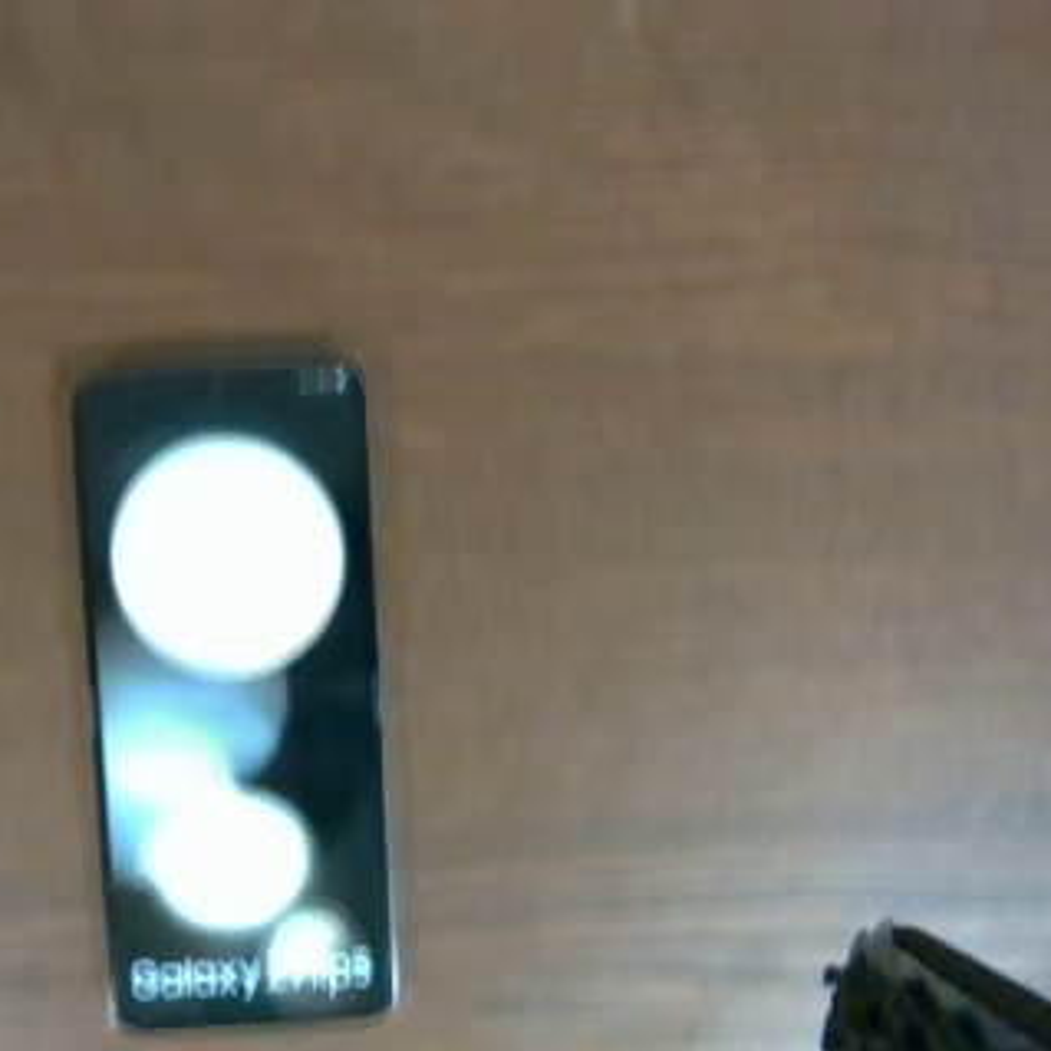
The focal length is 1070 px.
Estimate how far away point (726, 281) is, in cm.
26.7
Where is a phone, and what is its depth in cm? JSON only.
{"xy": [215, 439], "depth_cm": 26.1}
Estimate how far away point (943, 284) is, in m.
0.27
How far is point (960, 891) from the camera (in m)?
0.27
